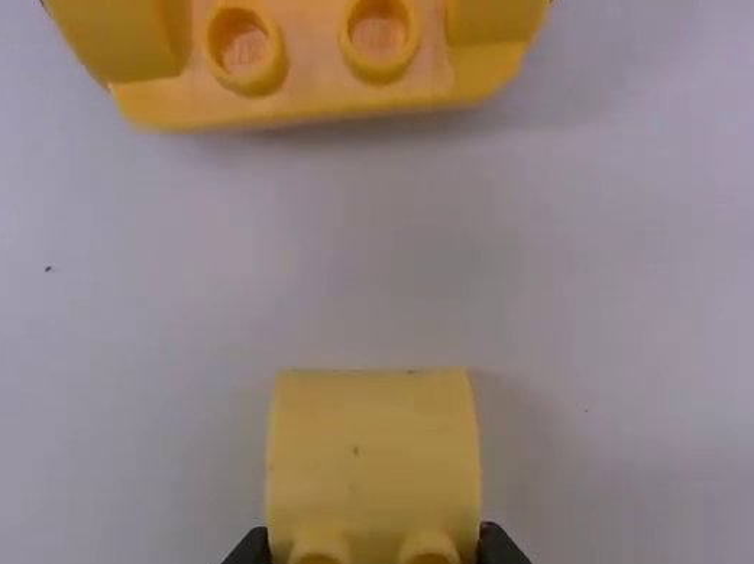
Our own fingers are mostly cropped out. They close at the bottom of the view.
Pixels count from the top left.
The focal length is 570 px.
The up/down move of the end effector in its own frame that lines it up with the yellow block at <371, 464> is 2.3 cm up.
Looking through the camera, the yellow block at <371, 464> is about 8.1 cm away.
